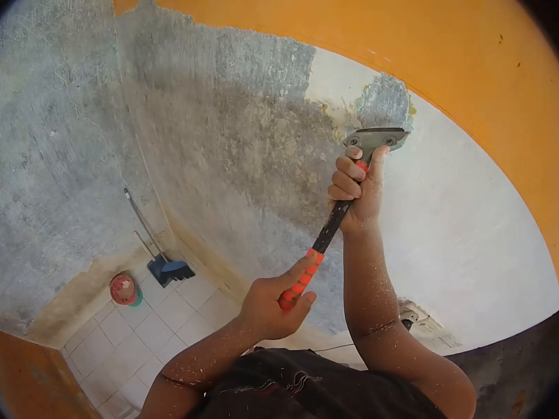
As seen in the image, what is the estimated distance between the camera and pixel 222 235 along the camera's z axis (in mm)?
983

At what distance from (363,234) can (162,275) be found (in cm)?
190.2

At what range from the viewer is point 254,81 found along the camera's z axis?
1.206 ft

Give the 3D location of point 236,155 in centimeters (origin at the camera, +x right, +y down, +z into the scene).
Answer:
(-11.4, -14.7, 55.7)

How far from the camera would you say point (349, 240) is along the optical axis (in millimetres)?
302

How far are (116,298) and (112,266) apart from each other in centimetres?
26.8

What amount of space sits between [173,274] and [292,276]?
182.9cm

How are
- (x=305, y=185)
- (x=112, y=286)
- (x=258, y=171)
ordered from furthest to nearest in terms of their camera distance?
(x=112, y=286) > (x=258, y=171) > (x=305, y=185)

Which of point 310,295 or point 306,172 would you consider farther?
point 306,172

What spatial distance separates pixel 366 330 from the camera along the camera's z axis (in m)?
0.306

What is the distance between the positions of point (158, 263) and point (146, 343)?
0.768m

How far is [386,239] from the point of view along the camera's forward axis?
0.421m

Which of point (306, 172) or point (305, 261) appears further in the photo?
point (306, 172)

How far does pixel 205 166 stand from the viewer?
697mm

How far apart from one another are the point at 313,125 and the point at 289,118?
0.051 meters

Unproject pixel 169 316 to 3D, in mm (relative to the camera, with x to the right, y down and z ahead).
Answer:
(-929, 909, 1490)

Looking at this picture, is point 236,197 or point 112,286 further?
point 112,286

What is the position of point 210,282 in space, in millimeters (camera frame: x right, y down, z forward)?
(-625, 666, 1813)

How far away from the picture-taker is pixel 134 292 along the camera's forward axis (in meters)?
1.415

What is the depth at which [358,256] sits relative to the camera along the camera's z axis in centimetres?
30.2

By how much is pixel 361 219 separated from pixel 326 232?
52mm

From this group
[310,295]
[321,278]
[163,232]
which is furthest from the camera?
[163,232]

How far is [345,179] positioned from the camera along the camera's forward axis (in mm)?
265
